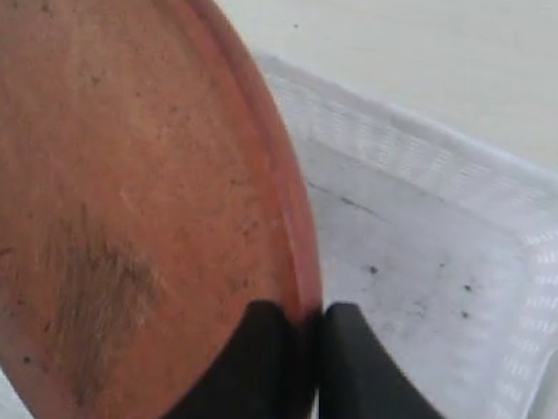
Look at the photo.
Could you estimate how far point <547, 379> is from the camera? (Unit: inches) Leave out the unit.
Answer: 11.5
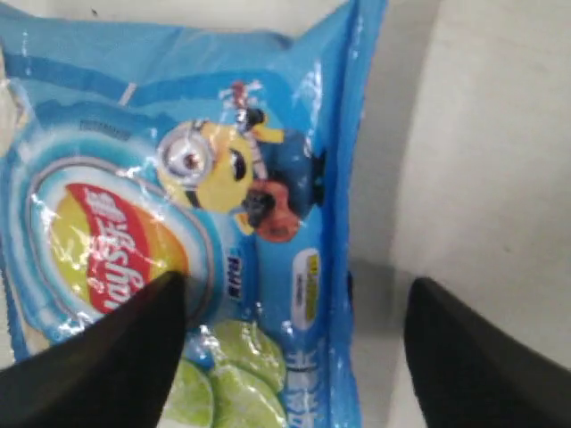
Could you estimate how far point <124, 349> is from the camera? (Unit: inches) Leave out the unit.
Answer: 3.1
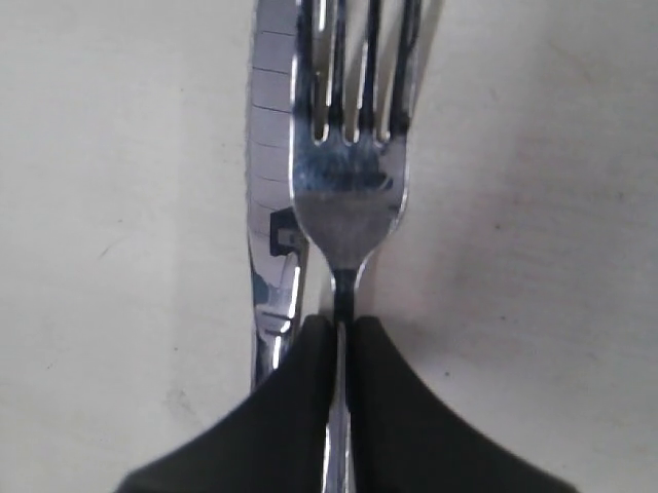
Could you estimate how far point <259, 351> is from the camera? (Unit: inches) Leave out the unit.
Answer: 5.2
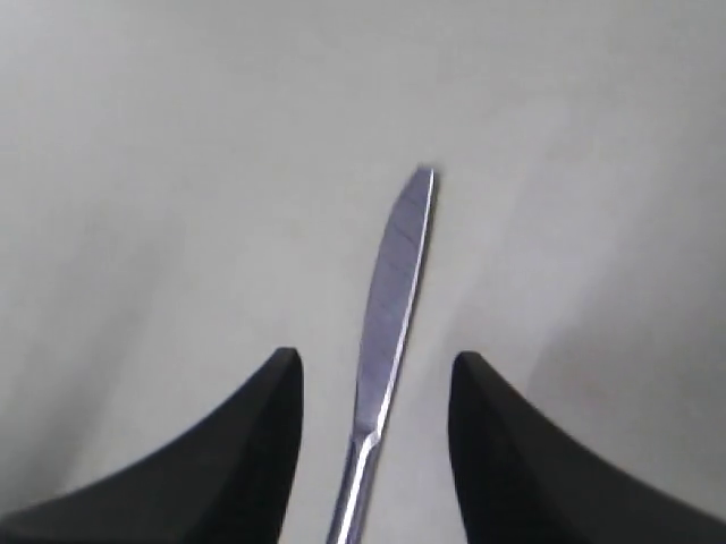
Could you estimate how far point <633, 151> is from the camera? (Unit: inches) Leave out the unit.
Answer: 6.5
